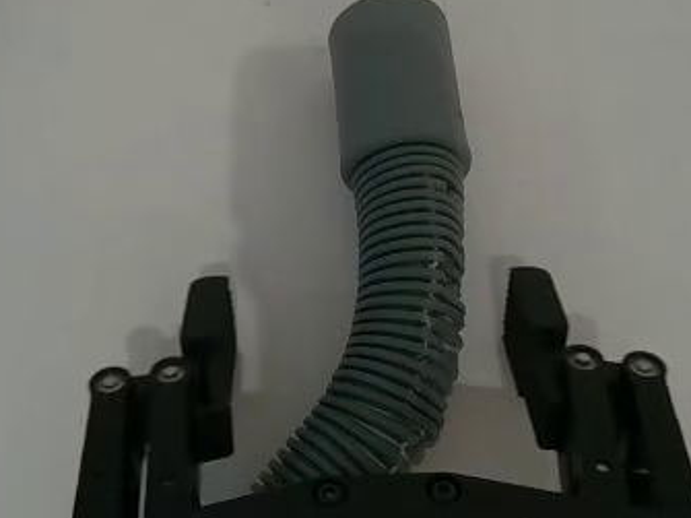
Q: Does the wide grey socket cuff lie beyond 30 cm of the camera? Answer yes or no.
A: no
